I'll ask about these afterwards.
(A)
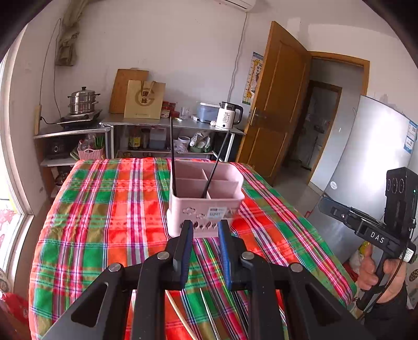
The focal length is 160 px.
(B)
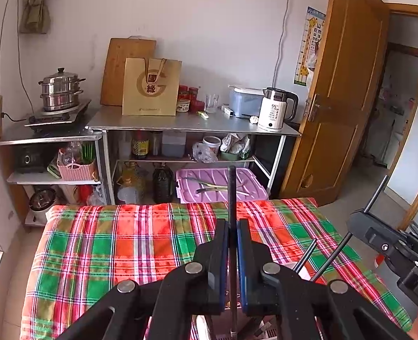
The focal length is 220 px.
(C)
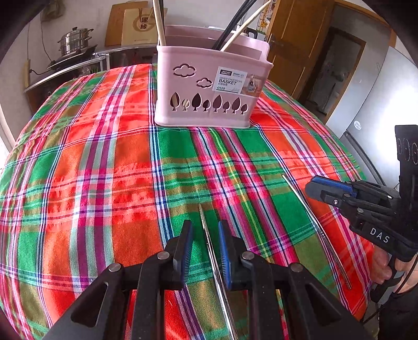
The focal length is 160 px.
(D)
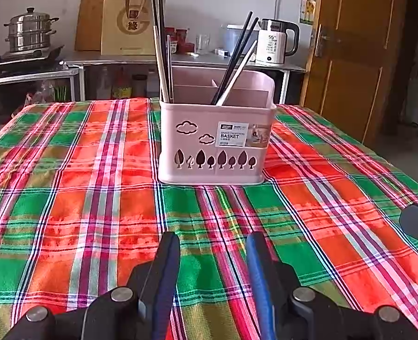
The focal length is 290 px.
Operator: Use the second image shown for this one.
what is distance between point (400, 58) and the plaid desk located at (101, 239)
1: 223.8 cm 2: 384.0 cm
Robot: 2
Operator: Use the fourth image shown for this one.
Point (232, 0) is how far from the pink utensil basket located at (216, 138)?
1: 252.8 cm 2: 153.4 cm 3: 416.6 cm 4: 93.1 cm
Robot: 2
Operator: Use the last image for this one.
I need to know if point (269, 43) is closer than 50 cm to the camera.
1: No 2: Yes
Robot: 1
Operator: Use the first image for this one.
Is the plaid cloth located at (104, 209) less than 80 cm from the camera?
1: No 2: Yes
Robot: 2
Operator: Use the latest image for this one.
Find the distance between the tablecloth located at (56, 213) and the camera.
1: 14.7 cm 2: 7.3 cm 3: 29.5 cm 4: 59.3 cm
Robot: 3
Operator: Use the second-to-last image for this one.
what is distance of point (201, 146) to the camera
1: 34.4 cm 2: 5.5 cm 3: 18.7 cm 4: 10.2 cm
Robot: 3
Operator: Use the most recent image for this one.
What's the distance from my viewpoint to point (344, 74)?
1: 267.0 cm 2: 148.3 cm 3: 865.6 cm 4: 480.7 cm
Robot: 2
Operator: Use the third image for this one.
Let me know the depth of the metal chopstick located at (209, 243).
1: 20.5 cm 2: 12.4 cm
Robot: 2
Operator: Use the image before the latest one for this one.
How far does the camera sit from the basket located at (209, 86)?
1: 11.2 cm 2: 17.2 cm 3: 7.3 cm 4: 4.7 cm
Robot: 2
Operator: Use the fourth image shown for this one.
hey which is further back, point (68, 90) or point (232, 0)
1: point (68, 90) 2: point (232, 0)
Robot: 2
